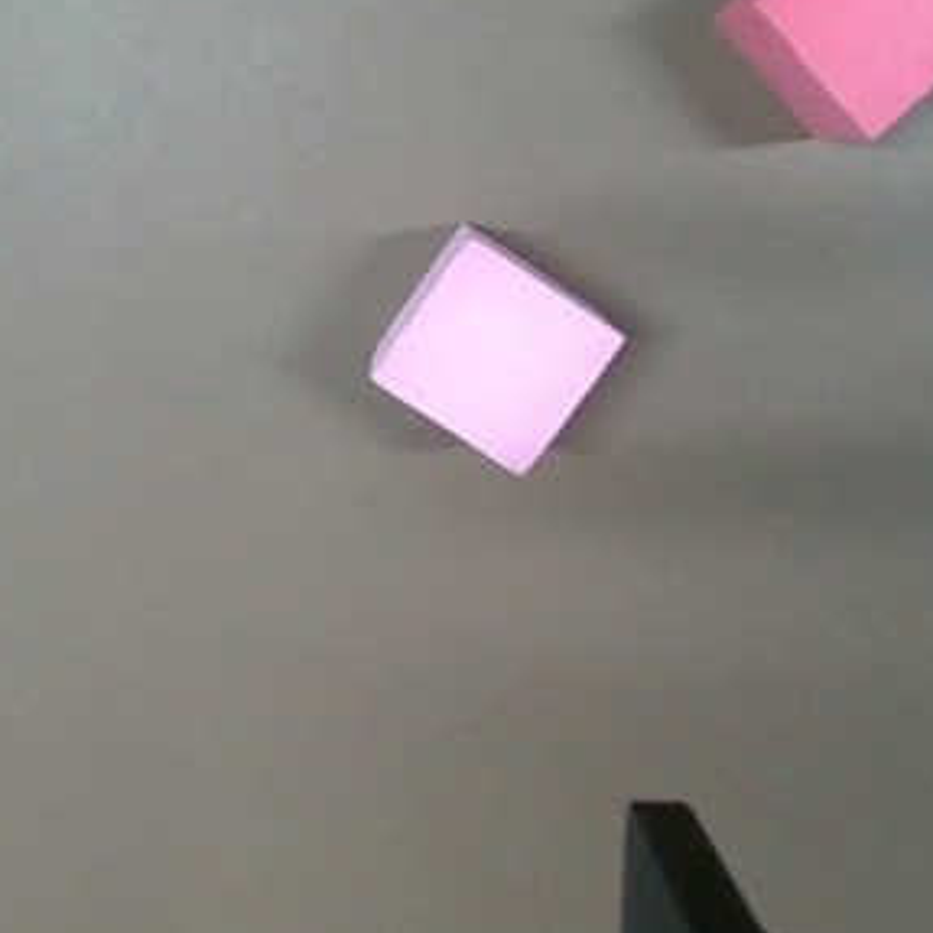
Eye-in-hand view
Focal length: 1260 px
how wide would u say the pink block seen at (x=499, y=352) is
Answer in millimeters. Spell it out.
Sixty-nine millimetres
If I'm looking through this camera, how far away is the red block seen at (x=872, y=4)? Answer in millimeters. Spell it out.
Three hundred ninety-six millimetres
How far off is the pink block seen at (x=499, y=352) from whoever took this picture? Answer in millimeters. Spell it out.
Four hundred twenty-nine millimetres
